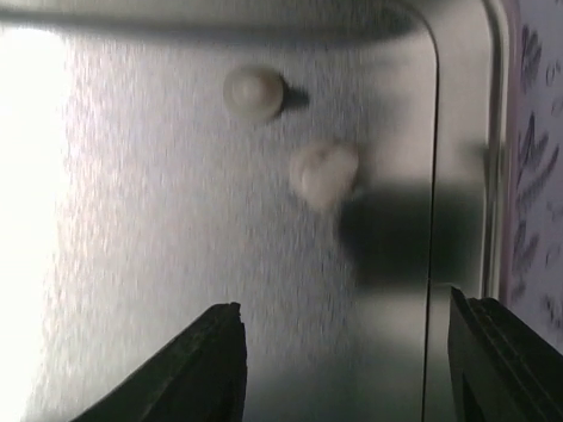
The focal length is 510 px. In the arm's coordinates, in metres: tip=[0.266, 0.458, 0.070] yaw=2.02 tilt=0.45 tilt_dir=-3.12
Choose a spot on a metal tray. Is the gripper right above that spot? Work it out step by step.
Metal tray: pixel (69, 206)
Going straight down, the gripper lands at: (324, 260)
Offset right in the image ≈ -0.069 m
Offset up in the image ≈ 0.018 m
Image right, in the arm's axes = (cos(yaw), sin(yaw)) = (cos(2.02), sin(2.02)) = (-0.434, 0.901)
Image up, in the arm's axes = (-sin(yaw), cos(yaw)) = (-0.901, -0.434)
Move = offset right × image right + offset up × image up = -0.069 × (-0.434, 0.901) + 0.018 × (-0.901, -0.434) = (0.014, -0.070) m
New position = tip + move = (0.266, 0.458) + (0.014, -0.070) = (0.280, 0.388) m
Length of the move = √(0.014² + (-0.070)²) = 0.071 m
Lined up (within 0.02 m)? 0.071 ≥ 0.02, so no
